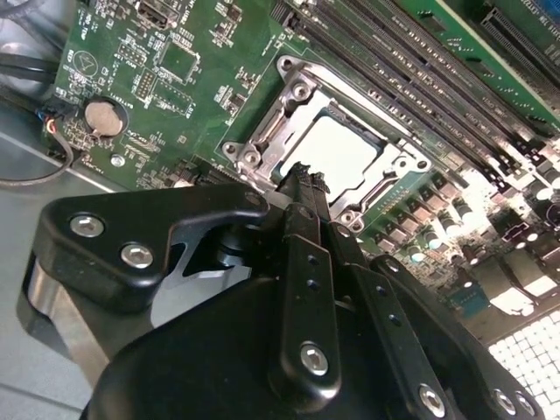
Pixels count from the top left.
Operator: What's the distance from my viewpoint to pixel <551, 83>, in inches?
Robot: 6.3 inches, roughly.
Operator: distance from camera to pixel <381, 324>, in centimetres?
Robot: Pixel <381, 324> sits about 7.9 centimetres away.
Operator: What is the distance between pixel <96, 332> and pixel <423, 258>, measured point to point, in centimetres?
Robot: About 20.9 centimetres apart.
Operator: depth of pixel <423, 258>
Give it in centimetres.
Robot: Approximately 22.8 centimetres.
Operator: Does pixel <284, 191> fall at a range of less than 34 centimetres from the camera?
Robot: Yes.
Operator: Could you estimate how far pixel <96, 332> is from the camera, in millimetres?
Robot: The camera is 63 millimetres from pixel <96, 332>.
